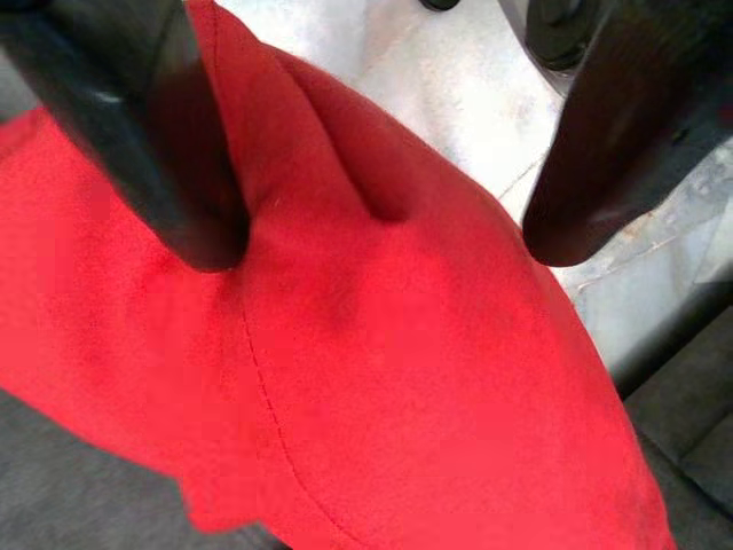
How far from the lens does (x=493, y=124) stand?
619 millimetres

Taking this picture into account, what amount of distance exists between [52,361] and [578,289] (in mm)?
828

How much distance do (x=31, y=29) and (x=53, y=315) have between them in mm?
79

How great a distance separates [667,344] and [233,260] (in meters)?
1.08

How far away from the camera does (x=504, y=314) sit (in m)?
0.09

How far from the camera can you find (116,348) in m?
0.10

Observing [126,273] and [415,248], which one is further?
[126,273]

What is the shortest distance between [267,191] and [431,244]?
32mm

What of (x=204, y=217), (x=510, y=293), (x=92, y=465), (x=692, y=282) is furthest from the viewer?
(x=692, y=282)

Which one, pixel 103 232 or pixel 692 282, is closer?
pixel 103 232

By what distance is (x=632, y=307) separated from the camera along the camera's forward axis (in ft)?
2.83

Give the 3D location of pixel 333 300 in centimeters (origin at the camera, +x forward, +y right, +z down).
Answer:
(8.0, -0.6, 0.5)

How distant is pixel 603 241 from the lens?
86mm

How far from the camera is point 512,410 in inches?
3.54

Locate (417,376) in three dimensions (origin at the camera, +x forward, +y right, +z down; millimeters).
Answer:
(81, 8, 18)

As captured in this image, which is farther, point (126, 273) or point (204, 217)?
point (126, 273)

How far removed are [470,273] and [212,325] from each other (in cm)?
5.7

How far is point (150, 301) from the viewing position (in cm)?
10.4

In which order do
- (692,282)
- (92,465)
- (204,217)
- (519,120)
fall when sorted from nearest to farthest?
1. (204,217)
2. (92,465)
3. (519,120)
4. (692,282)

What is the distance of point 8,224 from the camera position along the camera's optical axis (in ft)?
0.35

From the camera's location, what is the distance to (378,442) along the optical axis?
79 mm

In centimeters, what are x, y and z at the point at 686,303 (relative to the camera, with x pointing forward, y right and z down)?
(90.7, 64.0, 5.9)

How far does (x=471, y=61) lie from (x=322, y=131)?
56.3 cm
